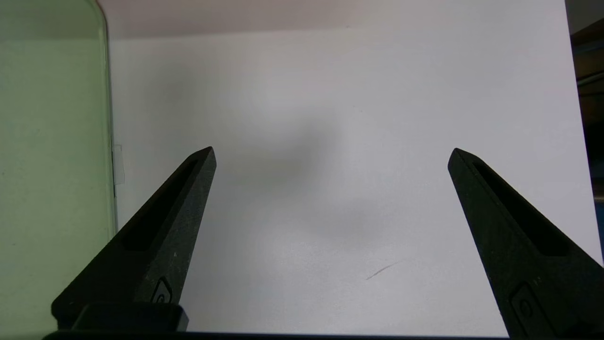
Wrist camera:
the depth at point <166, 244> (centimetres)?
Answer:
Approximately 7.6 centimetres.
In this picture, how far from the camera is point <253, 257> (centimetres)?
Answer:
About 24.1 centimetres from the camera.
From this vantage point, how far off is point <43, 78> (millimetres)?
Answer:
236 millimetres.
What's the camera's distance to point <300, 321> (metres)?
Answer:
It's roughly 0.239 metres from the lens.
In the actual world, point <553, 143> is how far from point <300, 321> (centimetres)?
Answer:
27.0 centimetres or so.
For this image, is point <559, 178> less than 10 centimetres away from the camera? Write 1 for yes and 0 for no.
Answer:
0
